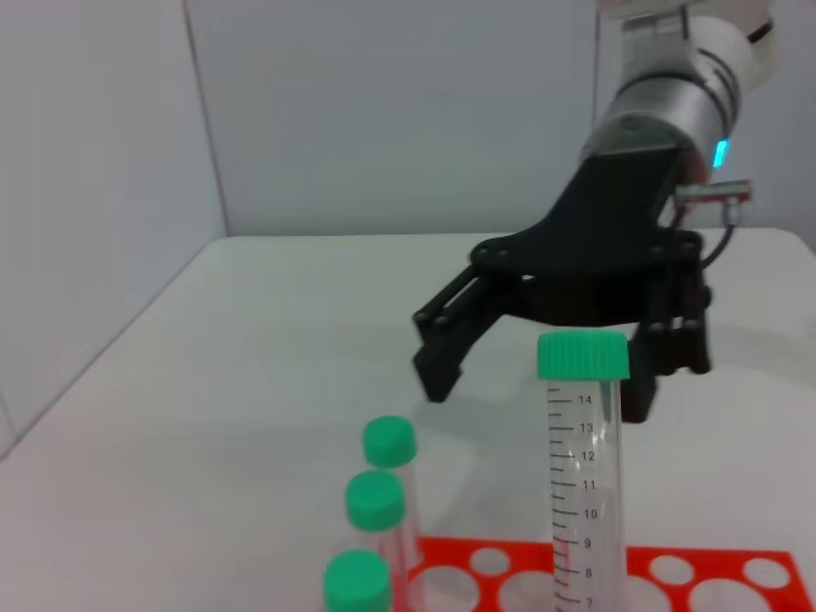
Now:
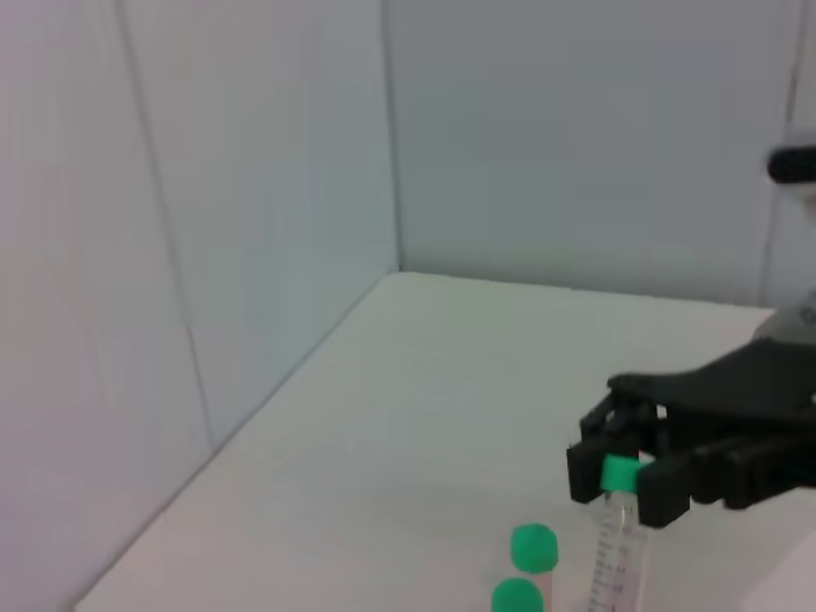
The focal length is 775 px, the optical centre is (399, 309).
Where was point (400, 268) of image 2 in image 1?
[228, 234]
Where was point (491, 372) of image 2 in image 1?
[335, 319]
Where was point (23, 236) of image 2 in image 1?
out of view
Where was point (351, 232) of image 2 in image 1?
[164, 191]
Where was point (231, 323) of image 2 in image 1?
[22, 285]
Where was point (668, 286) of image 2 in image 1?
[503, 222]
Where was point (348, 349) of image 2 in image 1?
[175, 317]
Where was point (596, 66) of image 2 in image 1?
out of view
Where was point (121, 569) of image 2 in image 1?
out of view
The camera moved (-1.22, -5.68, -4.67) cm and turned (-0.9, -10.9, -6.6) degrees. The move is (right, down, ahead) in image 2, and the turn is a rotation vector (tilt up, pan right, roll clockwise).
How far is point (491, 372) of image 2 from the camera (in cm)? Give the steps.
In image 1: (335, 319)
Lens distortion: small
Corrected for the turn = (335, 319) rotated by (0.9, 10.9, 6.6) degrees = (483, 308)
Disparity in y = 308 - 372 = -64 px
Pixels from centre = 308 - 309 = -1 px
Depth = (focal length × move down - pixels from centre × move ahead) / disparity = (775 × (-5.68) - (-1) × (-4.67)) / (-64) = (-4402 - 4.67) / (-64) = -4406.67 / (-64) = 68.9 cm
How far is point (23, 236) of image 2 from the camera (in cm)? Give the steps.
In image 1: out of view, so can't triangulate
Depth by eye ≈ 39.8 cm
